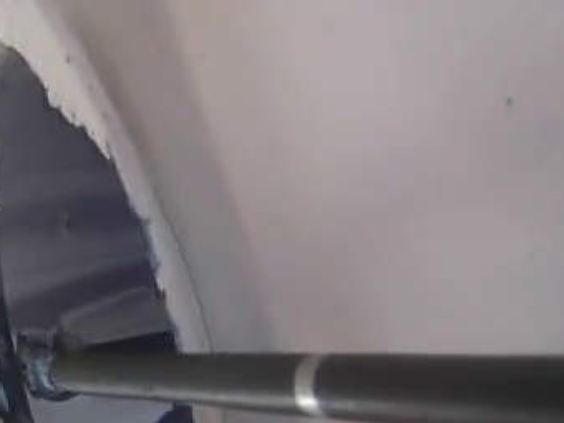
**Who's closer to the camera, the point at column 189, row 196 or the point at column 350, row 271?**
It looks like the point at column 350, row 271 is nearer.

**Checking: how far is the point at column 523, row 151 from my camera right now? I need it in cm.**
Close to 13.0 centimeters.

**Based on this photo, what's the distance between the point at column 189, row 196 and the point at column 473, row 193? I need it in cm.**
Around 9.8 centimeters.

